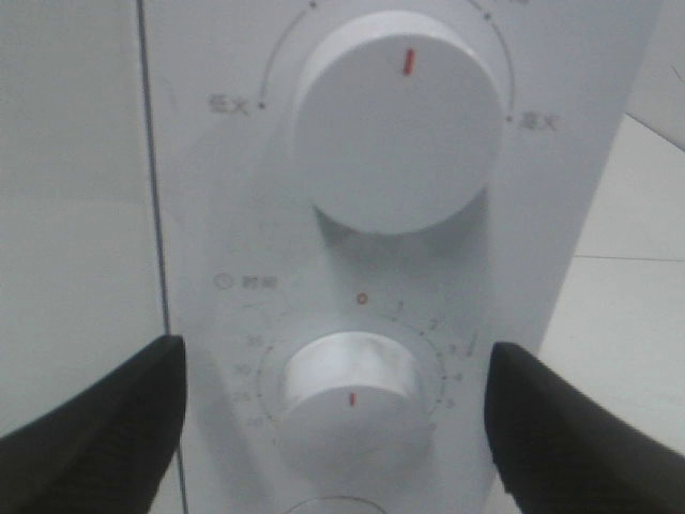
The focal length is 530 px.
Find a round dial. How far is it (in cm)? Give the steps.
Position in the image: (398, 118)
Edge pixels: (357, 230), (434, 19)
Span in pixels = √((434 − 357)² + (230 − 19)²) = 225 px
Real span ≈ 3.8 cm
Depth = focal length × real span / span in pixels = 530 × 3.8 / 225 = 9.0 cm
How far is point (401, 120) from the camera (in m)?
0.09
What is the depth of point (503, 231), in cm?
11.7
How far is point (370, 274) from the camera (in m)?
0.12
